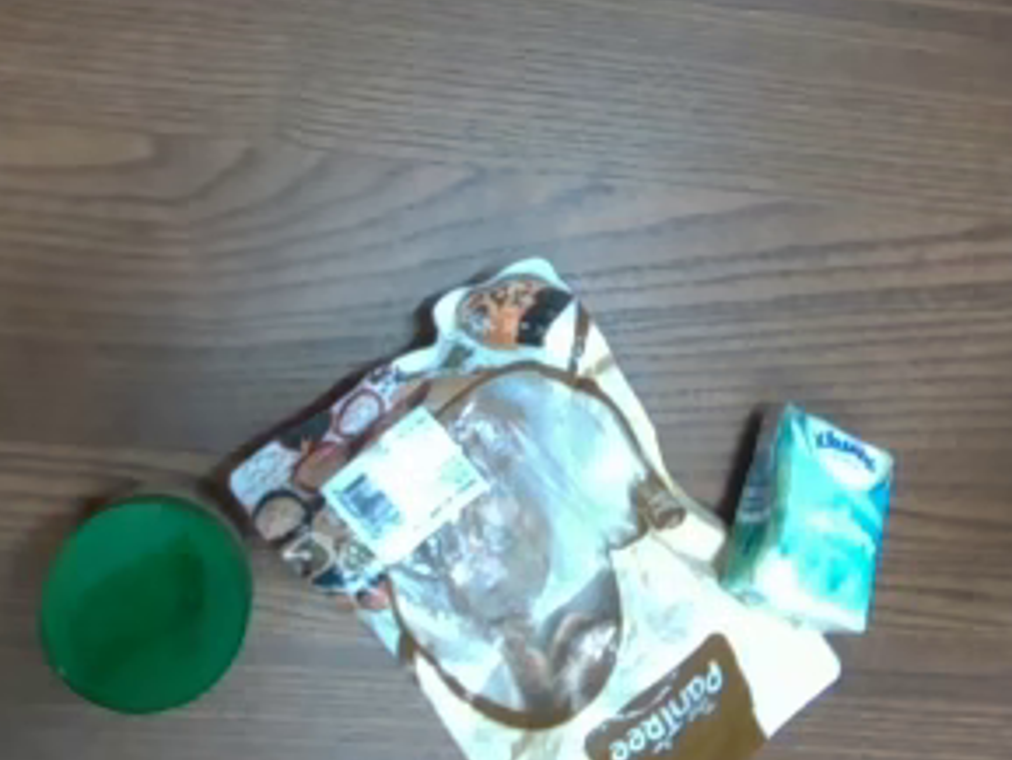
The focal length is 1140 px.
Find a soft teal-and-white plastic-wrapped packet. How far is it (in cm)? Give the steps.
Location: (821, 478)
Edges: (788, 613), (840, 427)
Apparent span = √((840 − 788)² + (613 − 427)²) = 193 px
Real span ≈ 7.5 cm
Distance from the camera = focal length × real span / apparent span = 1140 × 7.5 / 193 = 44.3 cm
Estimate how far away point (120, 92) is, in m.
0.451
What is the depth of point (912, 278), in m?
0.488
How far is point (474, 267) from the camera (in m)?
0.464
